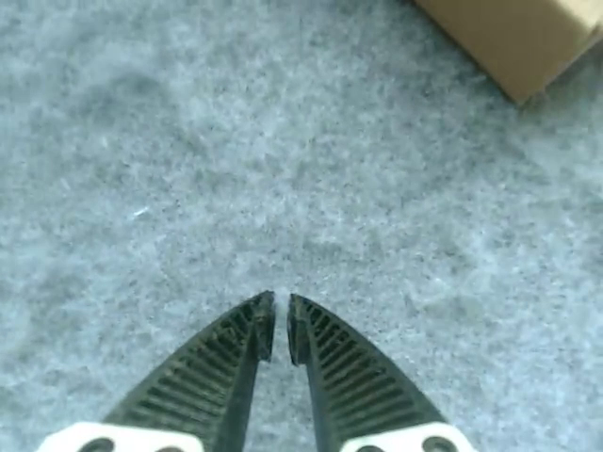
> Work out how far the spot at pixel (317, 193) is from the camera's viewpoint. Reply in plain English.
Depth: 14.0 centimetres.
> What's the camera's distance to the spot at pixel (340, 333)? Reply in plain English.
10.7 centimetres.
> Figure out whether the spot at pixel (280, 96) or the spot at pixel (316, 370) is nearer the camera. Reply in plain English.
The nearer one is the spot at pixel (316, 370).
